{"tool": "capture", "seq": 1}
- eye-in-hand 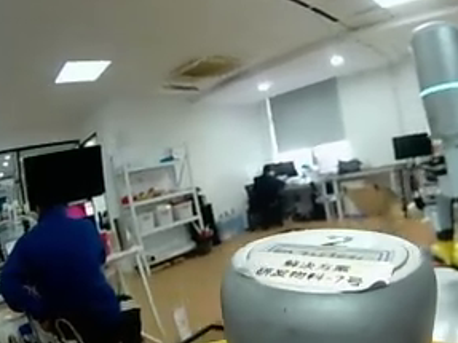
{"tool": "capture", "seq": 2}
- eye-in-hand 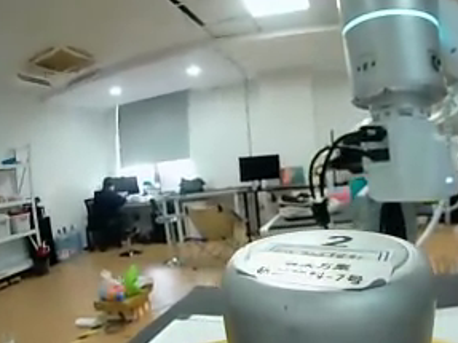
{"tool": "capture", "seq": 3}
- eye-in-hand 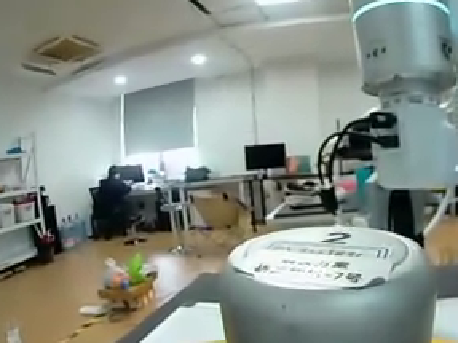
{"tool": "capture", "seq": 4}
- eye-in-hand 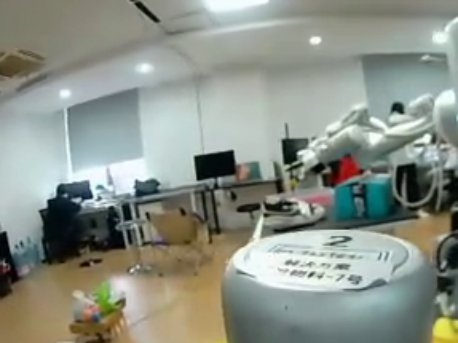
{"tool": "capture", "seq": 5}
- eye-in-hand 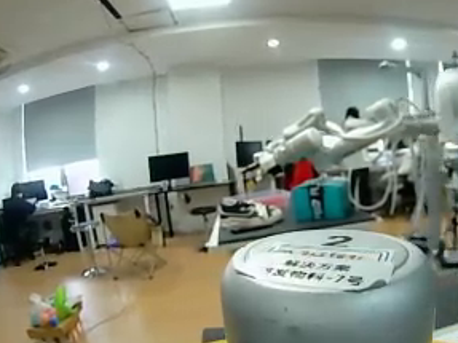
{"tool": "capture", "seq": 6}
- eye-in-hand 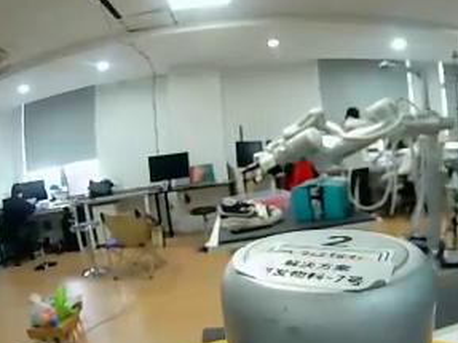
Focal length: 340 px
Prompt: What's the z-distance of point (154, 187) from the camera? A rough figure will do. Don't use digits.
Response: fifteen feet

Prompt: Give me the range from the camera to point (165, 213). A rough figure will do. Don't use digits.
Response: sixteen feet

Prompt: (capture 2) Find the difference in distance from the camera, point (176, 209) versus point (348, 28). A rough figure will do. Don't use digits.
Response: sixteen feet

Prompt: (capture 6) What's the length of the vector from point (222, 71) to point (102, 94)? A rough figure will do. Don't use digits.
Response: six feet

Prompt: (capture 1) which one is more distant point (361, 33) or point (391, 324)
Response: point (361, 33)

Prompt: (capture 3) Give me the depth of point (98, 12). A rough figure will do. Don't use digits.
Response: ten feet

